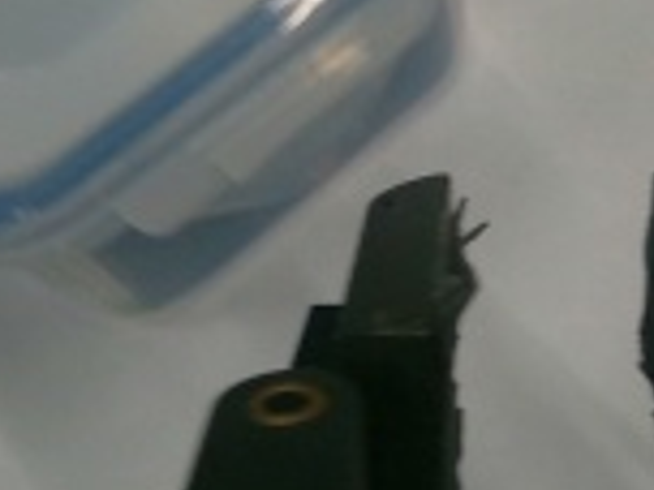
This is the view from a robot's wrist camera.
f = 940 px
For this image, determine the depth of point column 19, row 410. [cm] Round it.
16 cm
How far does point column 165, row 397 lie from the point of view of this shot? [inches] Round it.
6 in
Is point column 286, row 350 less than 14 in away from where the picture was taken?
Yes
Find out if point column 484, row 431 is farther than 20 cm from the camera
No
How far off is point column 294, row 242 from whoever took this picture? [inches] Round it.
6 in
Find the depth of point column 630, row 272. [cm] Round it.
15 cm
